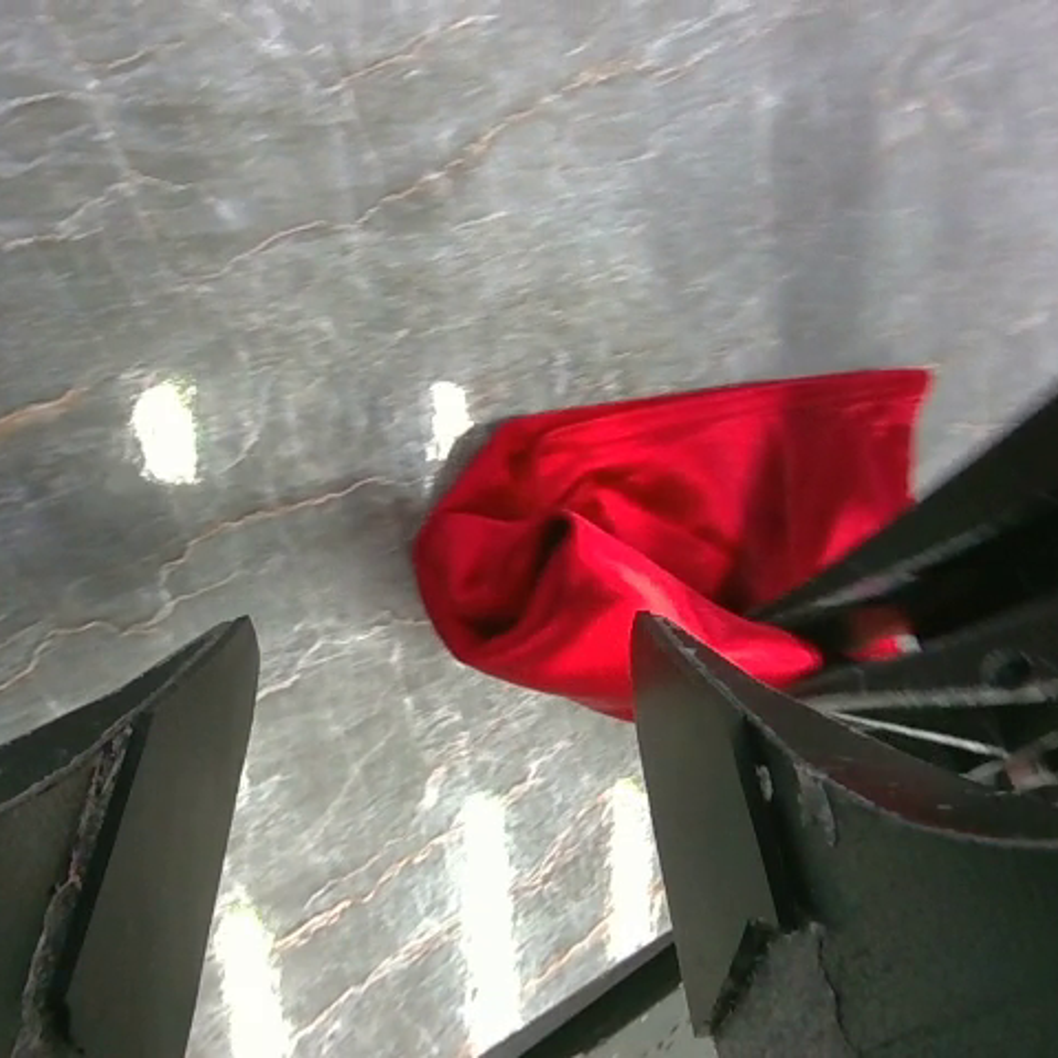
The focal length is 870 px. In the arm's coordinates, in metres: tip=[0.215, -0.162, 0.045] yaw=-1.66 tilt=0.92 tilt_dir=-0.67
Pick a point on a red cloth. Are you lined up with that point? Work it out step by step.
Red cloth: at (686, 508)
Spot straight below the gripper: (334, 599)
Offset right in the picture: about 0.103 m
Offset up in the picture: about 0.012 m
Picture right, in the arm's axes = (cos(yaw), sin(yaw)) = (cos(-1.66), sin(-1.66)) = (-0.089, -0.996)
Picture up, in the arm's axes = (-sin(yaw), cos(yaw)) = (0.996, -0.089)
Move = offset right * picture right + offset up * picture up = 0.103 * (-0.089, -0.996) + 0.012 * (0.996, -0.089) = (0.003, -0.104) m
Target = tip + move = (0.215, -0.162) + (0.003, -0.104) = (0.218, -0.266) m
Length of the move = sqrt(0.003^2 + (-0.104)^2) = 0.104 m
Lined up (within 0.02 m)? 0.104 >= 0.02, so no
